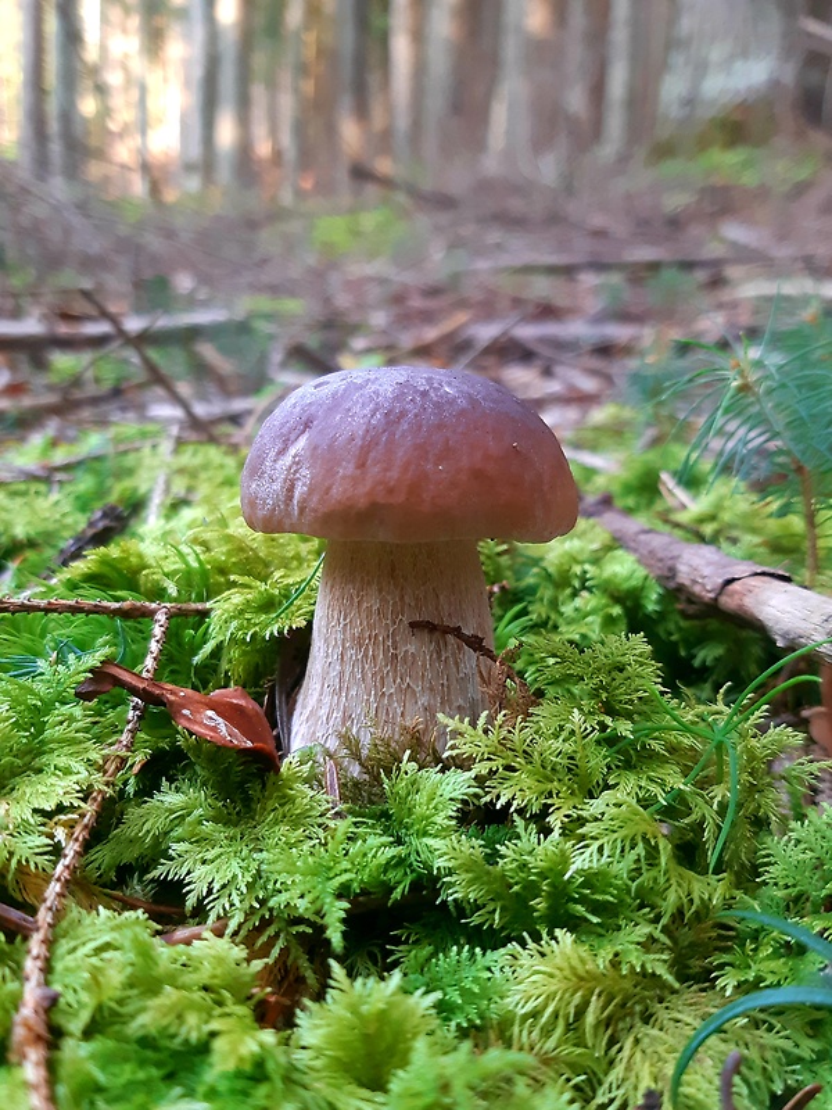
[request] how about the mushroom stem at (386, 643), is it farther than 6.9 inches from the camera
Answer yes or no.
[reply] Yes
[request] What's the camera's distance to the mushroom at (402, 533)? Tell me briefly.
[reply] The distance from the camera to the mushroom at (402, 533) is 8.5 inches.
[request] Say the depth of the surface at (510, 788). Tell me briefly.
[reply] The z-distance from the camera to the surface at (510, 788) is 8.7 inches.
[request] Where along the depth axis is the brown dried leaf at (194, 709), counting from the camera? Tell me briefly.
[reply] The estimated depth of the brown dried leaf at (194, 709) from the camera is 9.0 inches.
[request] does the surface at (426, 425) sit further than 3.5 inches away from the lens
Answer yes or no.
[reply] Yes
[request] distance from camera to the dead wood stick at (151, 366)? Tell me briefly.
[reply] The camera sees the dead wood stick at (151, 366) at a depth of 18.3 inches.
